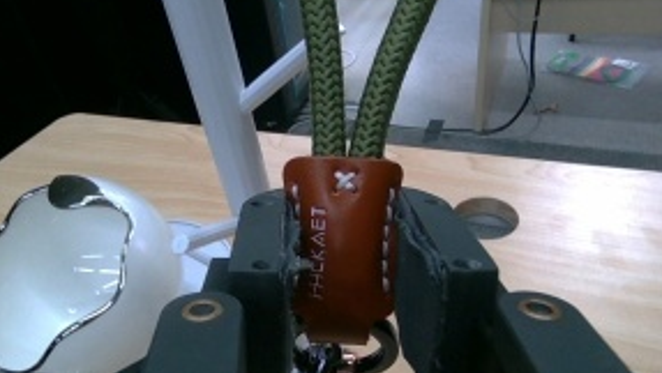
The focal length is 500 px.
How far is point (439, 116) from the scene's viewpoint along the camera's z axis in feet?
5.620

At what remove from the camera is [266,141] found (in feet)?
1.712

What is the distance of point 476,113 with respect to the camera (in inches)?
62.55

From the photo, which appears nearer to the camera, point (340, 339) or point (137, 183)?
point (340, 339)

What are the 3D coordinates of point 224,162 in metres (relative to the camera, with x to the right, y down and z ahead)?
(-0.042, -0.010, 0.198)

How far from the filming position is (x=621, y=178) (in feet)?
1.336

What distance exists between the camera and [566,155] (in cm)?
146.1

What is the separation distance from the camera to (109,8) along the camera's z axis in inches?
52.96

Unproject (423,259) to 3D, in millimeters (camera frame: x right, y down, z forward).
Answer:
(15, 12, 83)

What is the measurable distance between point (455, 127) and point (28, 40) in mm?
1226

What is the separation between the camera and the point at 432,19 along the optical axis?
236.7 centimetres

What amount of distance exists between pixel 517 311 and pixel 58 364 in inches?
9.89

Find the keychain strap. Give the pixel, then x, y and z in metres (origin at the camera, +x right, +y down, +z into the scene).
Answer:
(342, 245), at (0.002, 0.011, 0.096)

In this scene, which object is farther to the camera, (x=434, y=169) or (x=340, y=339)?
(x=434, y=169)

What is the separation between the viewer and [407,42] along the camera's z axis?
4.09 inches

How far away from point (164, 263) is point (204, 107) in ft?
0.444

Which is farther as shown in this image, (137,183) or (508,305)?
(137,183)

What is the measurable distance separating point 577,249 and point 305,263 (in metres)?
0.315
